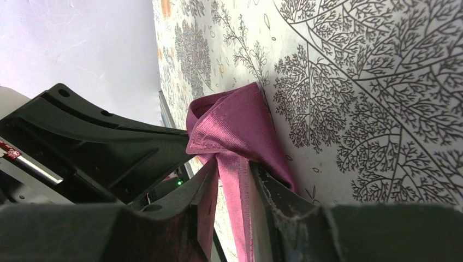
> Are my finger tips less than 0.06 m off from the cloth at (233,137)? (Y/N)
Y
